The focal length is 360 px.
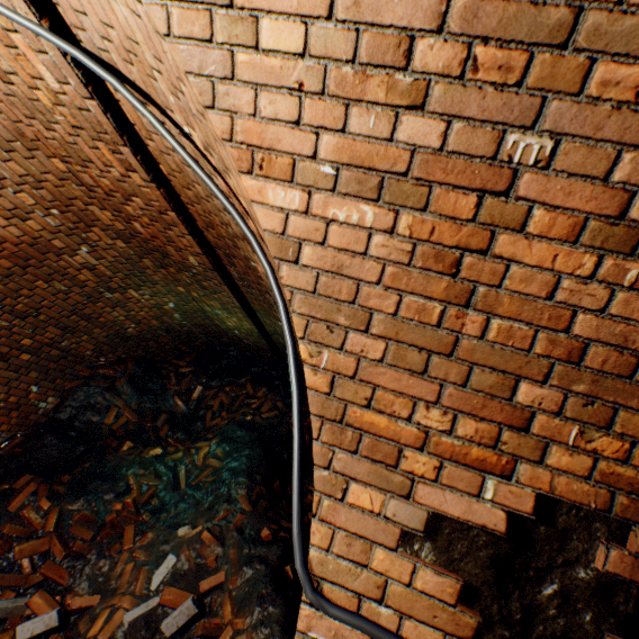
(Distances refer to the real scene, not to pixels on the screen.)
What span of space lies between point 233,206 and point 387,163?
0.86 m

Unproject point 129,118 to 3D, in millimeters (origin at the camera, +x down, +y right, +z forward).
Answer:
(-1210, -1136, 2178)

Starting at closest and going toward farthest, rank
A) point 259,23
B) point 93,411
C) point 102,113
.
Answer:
point 259,23 < point 102,113 < point 93,411

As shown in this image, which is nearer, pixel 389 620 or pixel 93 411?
pixel 389 620

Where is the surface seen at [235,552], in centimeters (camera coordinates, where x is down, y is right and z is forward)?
(237, -85, 372)

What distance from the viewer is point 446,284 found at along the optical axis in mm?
1229

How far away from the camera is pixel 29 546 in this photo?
3.61 meters

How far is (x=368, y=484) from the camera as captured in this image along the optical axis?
137cm

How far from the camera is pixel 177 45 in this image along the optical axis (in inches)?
46.7

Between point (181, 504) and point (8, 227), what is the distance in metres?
3.52

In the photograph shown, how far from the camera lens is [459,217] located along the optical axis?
3.77 feet

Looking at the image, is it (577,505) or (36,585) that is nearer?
(577,505)

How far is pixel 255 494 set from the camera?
448 cm

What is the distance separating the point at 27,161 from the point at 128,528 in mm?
3771

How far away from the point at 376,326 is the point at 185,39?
115 centimetres

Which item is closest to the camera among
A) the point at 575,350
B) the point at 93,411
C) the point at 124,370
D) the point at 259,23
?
the point at 259,23

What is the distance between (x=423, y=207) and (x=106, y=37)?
65.3 inches

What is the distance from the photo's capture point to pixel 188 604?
131 inches

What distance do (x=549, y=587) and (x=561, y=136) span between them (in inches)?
57.0

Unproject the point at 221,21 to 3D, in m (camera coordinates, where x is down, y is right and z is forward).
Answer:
(-0.92, -0.30, 1.11)

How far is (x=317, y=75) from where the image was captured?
3.61 feet

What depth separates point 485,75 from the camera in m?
0.97

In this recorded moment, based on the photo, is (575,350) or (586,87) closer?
(586,87)
